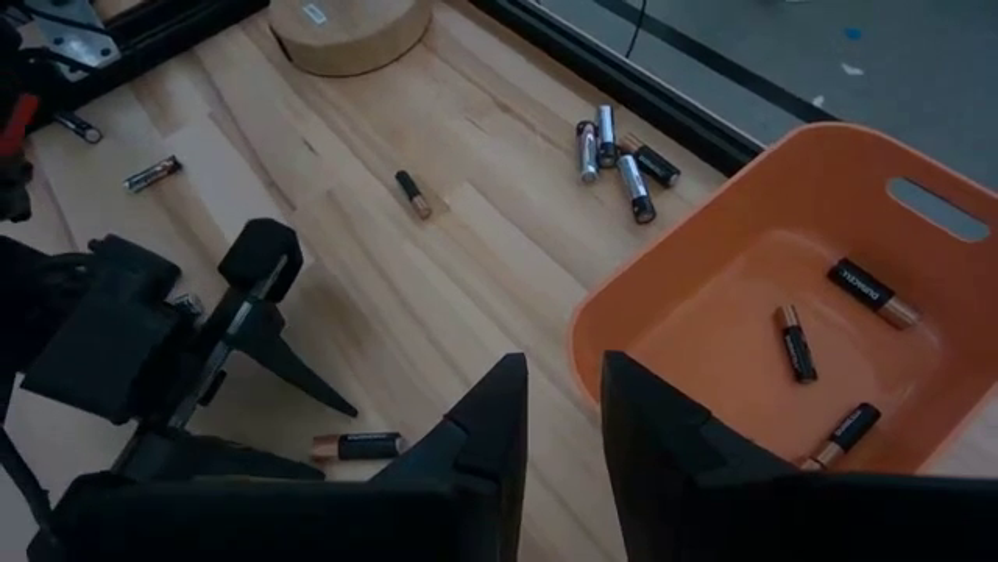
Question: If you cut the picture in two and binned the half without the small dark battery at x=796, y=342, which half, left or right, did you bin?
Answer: Left.

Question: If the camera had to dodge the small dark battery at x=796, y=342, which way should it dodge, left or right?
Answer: Left.

